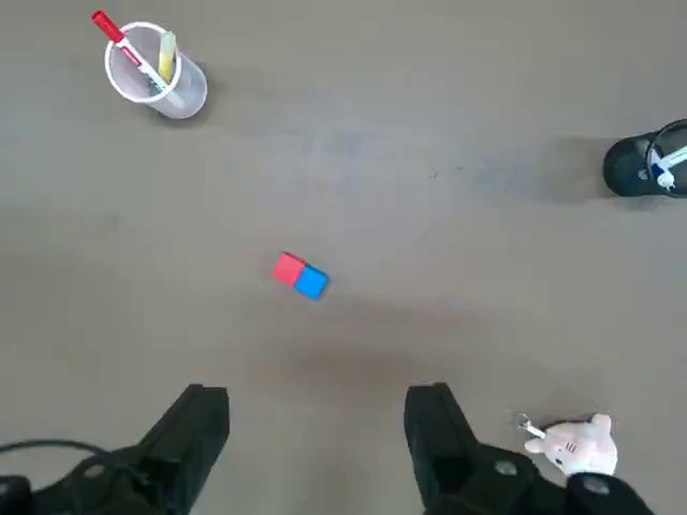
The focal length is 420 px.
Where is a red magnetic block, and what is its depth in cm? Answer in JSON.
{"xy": [290, 267], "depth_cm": 56.6}
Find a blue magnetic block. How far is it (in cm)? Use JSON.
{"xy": [311, 283], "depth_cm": 56.4}
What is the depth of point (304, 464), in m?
0.633
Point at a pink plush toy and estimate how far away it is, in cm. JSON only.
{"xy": [578, 447], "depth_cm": 55.5}
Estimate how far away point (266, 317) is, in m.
0.608
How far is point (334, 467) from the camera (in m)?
0.632
